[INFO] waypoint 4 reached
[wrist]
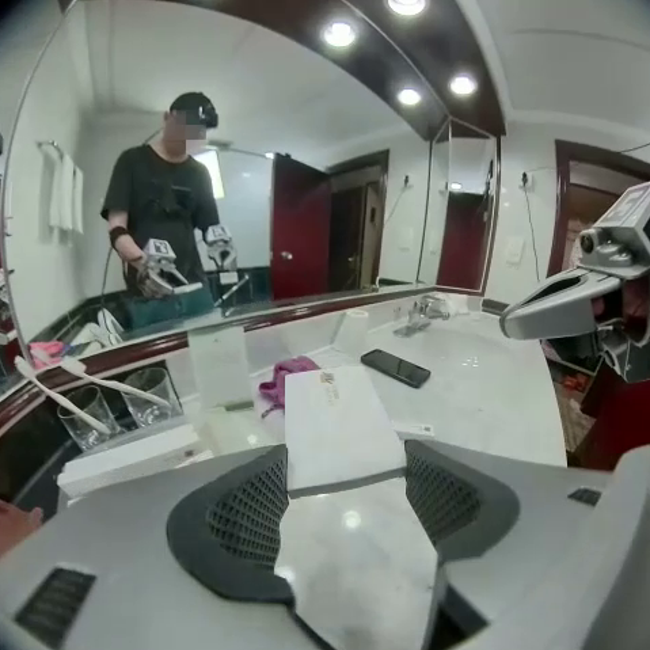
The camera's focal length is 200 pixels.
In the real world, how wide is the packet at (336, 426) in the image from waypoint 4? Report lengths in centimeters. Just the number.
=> 6.4
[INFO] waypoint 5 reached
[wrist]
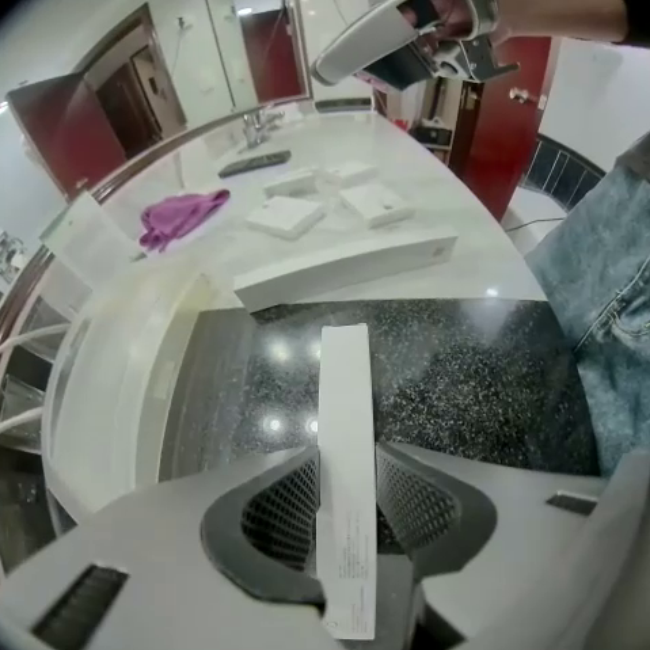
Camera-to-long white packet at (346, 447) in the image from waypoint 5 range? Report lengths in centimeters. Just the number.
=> 11.3
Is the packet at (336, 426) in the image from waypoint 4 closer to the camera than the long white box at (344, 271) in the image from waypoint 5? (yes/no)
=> Yes
